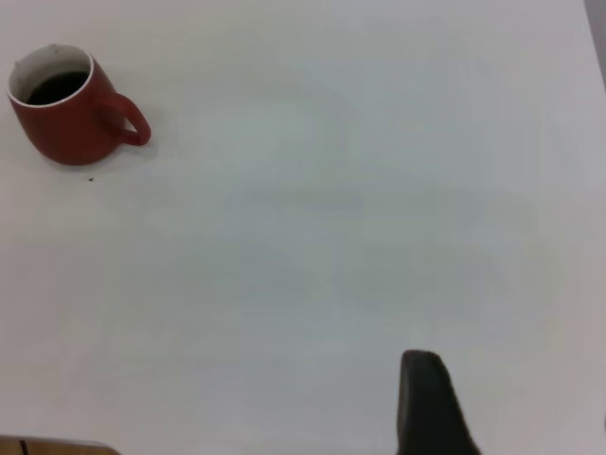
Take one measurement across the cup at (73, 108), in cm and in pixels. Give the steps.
Real span ≈ 9.7 cm
Opposite edges: (34, 144), (108, 78)
Apparent span = √((108 - 34)² + (144 - 78)²) = 99 px
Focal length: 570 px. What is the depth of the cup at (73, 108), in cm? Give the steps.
Distance = focal length × real span / apparent span = 570 × 9.7 / 99 = 55.8 cm
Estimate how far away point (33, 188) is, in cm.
56.6
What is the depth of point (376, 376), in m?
0.472
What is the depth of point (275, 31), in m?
0.671
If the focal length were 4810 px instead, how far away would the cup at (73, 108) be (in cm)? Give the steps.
Distance = focal length × real span / apparent span = 4810 × 9.7 / 99 = 471.3 cm
